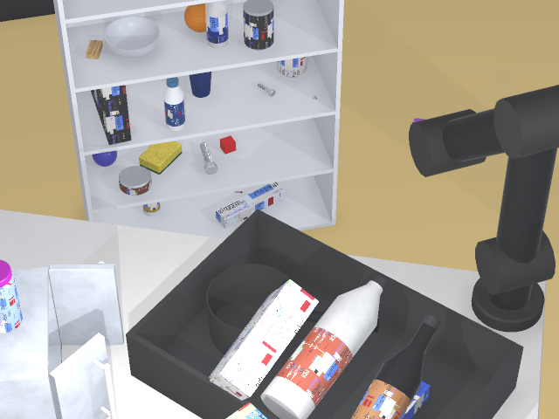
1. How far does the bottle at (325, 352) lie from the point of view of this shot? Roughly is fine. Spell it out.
Two hundred thirty-four centimetres.
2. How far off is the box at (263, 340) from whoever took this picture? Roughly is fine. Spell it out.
Two hundred twenty-nine centimetres.
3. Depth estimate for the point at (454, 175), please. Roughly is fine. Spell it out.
Three hundred eighty-eight centimetres.
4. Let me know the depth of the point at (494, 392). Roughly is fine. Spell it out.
Two hundred thirty-eight centimetres.
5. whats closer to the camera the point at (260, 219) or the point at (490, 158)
The point at (260, 219).
